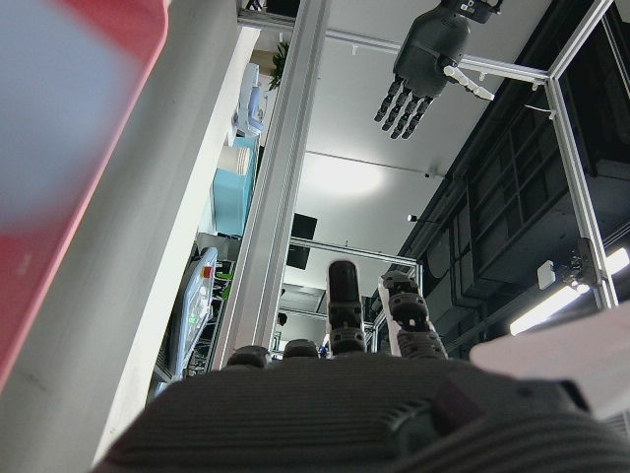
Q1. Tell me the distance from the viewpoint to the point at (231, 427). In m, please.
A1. 0.091 meters or so.

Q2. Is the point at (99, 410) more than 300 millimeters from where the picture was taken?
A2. yes

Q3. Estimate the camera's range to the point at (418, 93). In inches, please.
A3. The depth is 33.0 inches.

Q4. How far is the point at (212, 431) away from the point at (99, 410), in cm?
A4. About 60.4 centimeters.

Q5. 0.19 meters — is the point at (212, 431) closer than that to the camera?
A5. yes

